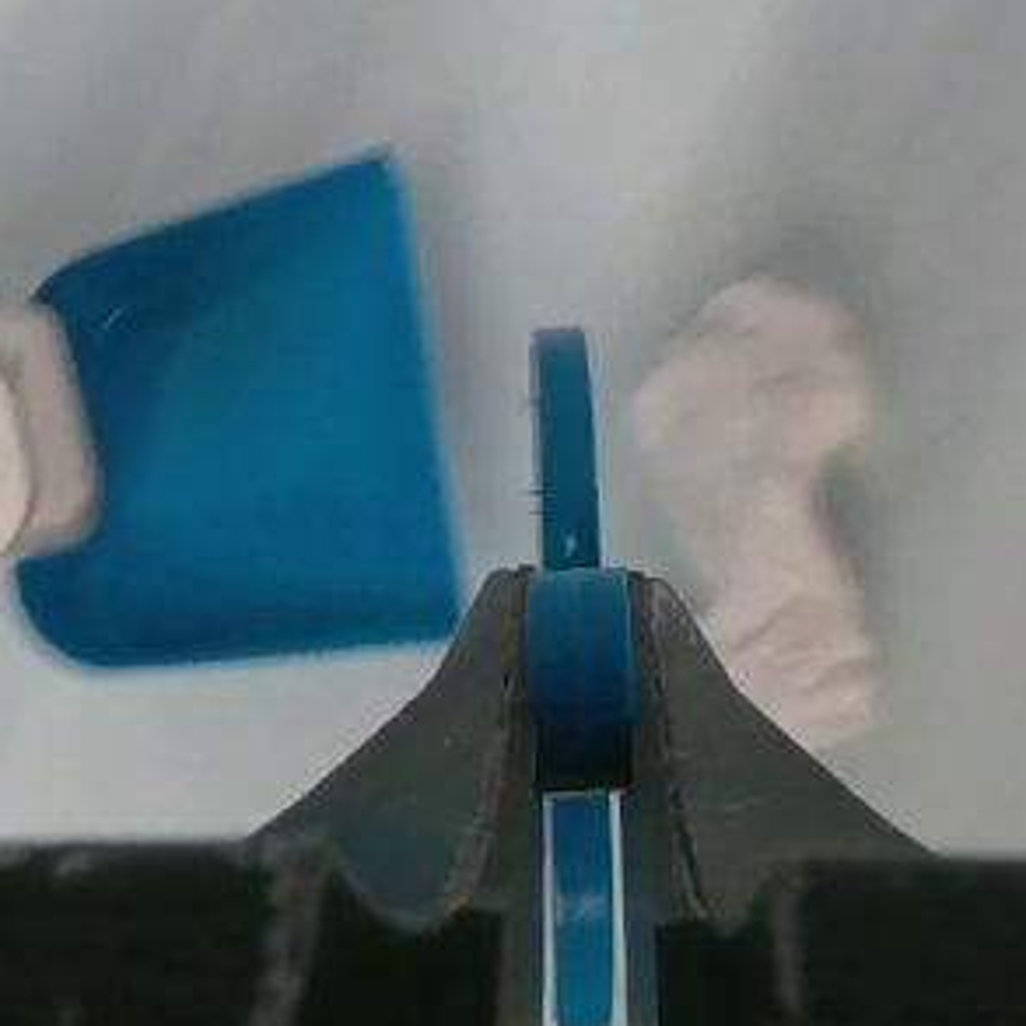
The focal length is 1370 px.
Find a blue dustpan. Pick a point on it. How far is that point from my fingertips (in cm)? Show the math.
Where the fingertips would meet: at (572, 592), depth: about 14.9 cm
Blue dustpan: at (246, 341), depth: about 37.0 cm
Ahead = object depth - fingertip depth = 37.0 - 14.9 = 22.1 cm
Right of the fingertips: about -9.0 cm
Down from the fingertips: about -4.3 cm
Straight-line distance = sqrt(ahead^2 + right^2 + down^2) = sqrt(22.1^2 + (-9.0)^2 + (-4.3)^2) = 24.2 cm
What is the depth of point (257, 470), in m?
0.360
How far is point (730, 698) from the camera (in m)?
0.107
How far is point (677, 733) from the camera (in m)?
0.098
